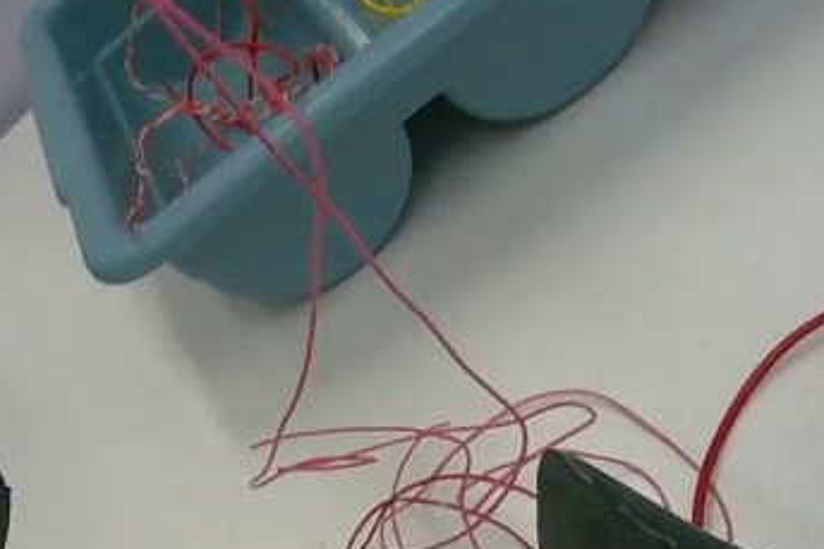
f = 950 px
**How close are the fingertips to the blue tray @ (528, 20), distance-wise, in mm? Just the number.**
250

